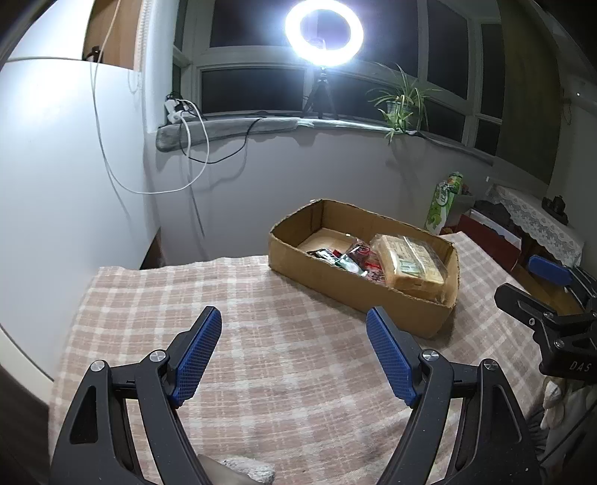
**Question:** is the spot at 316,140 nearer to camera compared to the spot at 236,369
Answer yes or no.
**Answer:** no

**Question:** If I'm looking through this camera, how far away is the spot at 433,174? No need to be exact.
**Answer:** The depth is 81 centimeters.

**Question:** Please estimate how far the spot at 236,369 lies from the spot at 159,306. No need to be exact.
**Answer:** About 14 centimeters, straight-line.

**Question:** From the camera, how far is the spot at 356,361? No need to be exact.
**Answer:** The camera is 22 centimeters from the spot at 356,361.

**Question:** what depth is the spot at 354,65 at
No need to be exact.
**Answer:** It's roughly 110 centimeters from the lens.

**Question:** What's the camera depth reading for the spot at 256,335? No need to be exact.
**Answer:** Looks like 24 centimeters.

